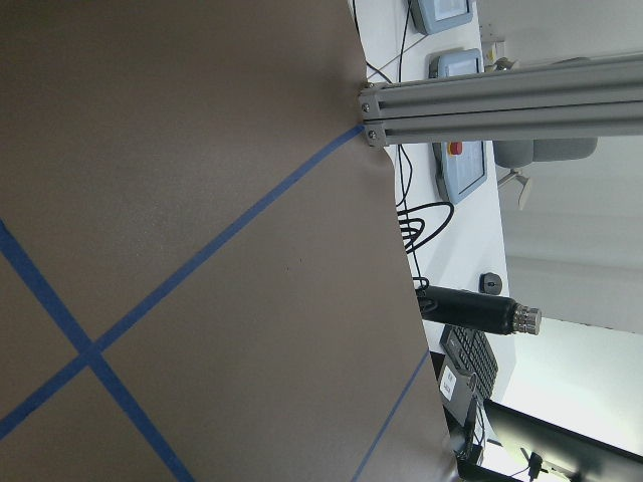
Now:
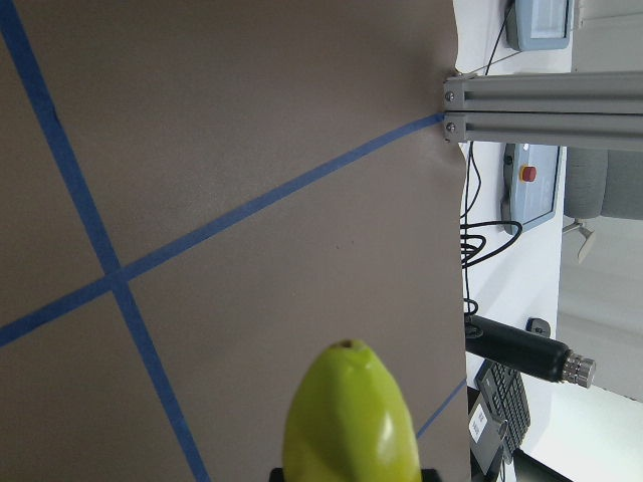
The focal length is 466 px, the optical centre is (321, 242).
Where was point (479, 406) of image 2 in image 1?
[447, 367]
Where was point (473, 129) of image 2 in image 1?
[392, 133]
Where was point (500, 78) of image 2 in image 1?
[408, 86]
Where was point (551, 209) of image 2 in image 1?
[483, 173]
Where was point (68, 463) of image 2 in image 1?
out of view
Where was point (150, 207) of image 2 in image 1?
[108, 283]
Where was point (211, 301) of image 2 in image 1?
[181, 349]
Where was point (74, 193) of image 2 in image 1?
[36, 290]
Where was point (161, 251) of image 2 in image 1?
[126, 318]
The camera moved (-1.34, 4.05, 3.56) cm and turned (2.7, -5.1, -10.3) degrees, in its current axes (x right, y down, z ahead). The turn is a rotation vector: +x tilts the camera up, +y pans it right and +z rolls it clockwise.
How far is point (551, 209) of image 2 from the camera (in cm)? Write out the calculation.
Same point in image 1: (483, 173)
Lens distortion: small
Corrected for the turn = (483, 173) rotated by (-2.7, 5.1, 10.3) degrees = (538, 228)
Parallax in y = 228 − 209 = 19 px
Pixels from centre = 228 − 242 = -14 px
Depth = (focal length × move down − pixels from centre × move ahead) / parallax = (466 × 4.05 − (-14) × 3.56) / 19 = (1887.3 − (-49.84)) / 19 = 1937.14 / 19 = 102.0 cm
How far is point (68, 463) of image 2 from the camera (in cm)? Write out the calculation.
Same point in image 1: out of view, so can't triangulate
Depth ≈ 28.3 cm
